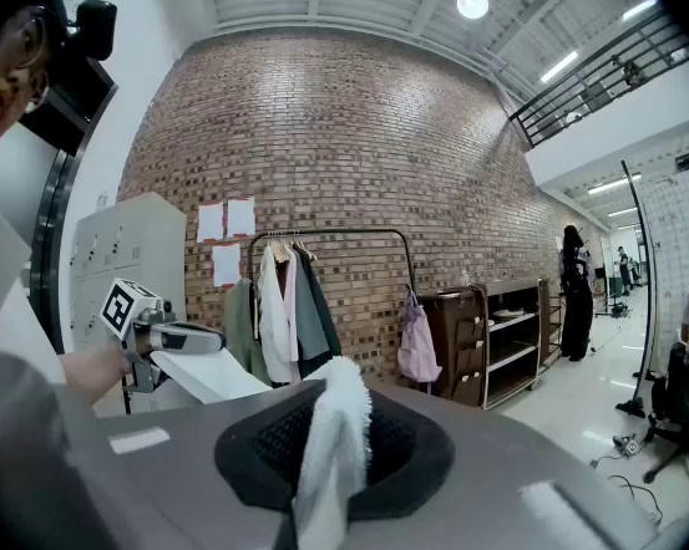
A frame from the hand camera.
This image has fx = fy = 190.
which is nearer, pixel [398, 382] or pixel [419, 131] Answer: pixel [398, 382]
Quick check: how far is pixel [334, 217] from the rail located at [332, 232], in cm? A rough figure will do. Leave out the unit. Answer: 21
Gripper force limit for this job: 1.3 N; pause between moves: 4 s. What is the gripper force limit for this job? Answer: The gripper force limit is 1.3 N.
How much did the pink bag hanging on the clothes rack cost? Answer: The photo can't show what the bag cost.
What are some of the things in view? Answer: Clothes on a rack, a pink bag, lockers, shelves, papers on the wall and a white fluffy item.
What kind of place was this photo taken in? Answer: It is a large indoor room with a brick wall, a high ceiling and a shiny pale floor.
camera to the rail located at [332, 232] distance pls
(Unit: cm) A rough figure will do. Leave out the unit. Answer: 129
